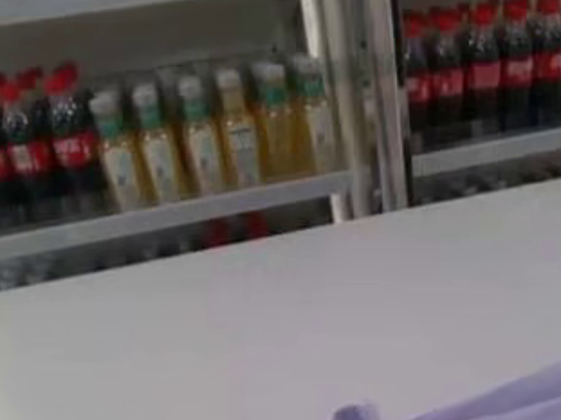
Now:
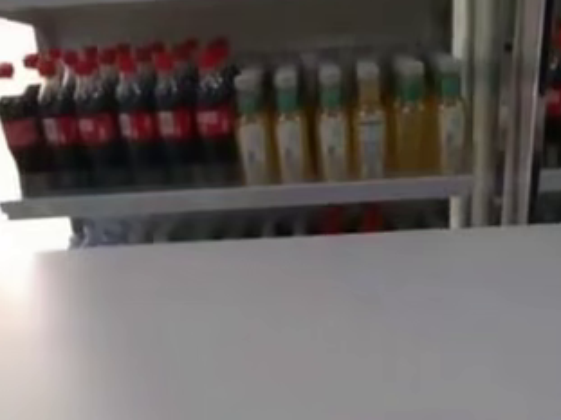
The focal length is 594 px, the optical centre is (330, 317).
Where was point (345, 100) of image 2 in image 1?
[210, 111]
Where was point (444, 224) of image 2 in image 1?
[328, 220]
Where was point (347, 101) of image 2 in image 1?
[212, 113]
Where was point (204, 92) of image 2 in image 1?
[59, 121]
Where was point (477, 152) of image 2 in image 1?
[349, 147]
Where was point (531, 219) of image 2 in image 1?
[410, 203]
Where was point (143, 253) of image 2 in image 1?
[19, 296]
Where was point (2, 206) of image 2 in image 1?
out of view
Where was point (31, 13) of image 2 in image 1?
out of view
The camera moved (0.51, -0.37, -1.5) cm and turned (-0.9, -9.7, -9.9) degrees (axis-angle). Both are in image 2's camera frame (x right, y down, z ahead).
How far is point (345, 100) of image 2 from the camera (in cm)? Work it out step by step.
Match in image 1: (210, 111)
Lens distortion: small
Without the rotation = (210, 111) rotated by (0.9, 9.7, 9.9) degrees = (349, 95)
Disparity in y = 95 - 100 = -5 px, too small to triangulate
Estimated depth ≈ 107.8 cm
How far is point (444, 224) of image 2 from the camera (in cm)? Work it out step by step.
Match in image 1: (328, 220)
Lens distortion: small
Without the rotation = (328, 220) rotated by (0.9, 9.7, 9.9) degrees = (447, 219)
Disparity in y = 219 - 224 = -5 px, too small to triangulate
Estimated depth ≈ 134.4 cm
